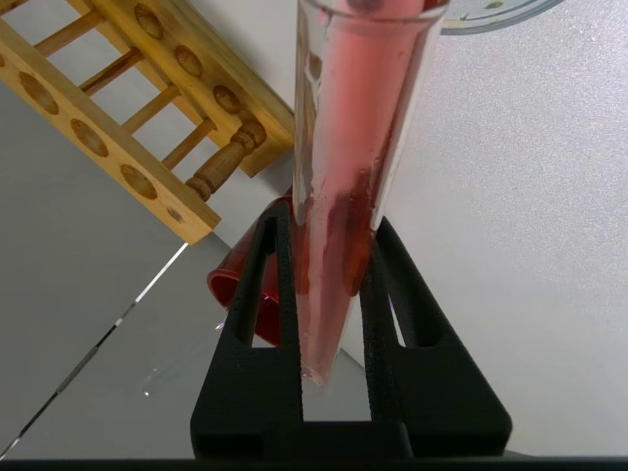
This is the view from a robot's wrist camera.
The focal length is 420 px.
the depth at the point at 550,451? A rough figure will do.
The point at 550,451 sits about 41 cm away.
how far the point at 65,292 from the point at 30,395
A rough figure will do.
roughly 9 cm
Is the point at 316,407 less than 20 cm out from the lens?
Nope.
